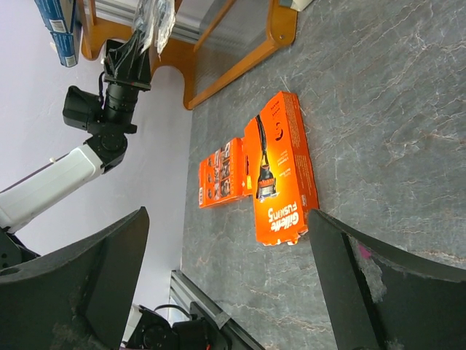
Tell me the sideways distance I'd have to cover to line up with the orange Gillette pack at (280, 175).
Lining my fingers up with the orange Gillette pack at (280, 175) takes a sideways move of 6.2 cm right.
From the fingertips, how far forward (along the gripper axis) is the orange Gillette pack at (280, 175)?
The fingertips would come level with the orange Gillette pack at (280, 175) after a forward move of 14.4 cm.
